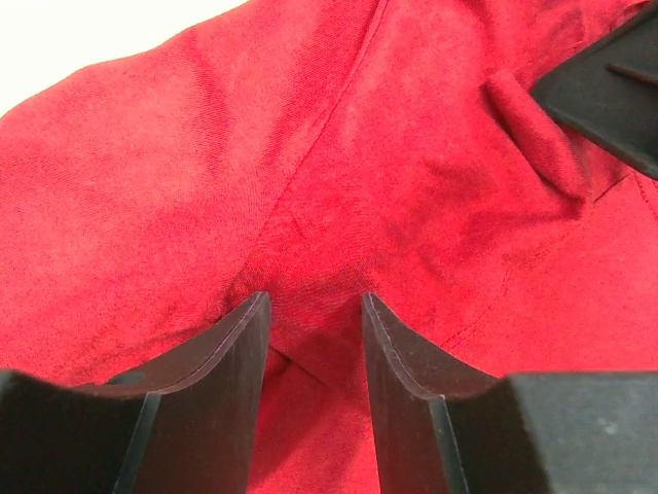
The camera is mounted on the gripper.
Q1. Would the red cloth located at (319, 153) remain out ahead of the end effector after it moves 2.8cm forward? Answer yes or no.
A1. yes

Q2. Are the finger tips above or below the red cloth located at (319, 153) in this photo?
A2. below

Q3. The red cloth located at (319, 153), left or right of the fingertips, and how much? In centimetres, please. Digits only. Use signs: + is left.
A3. -0.2

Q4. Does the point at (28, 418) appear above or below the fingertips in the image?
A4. below

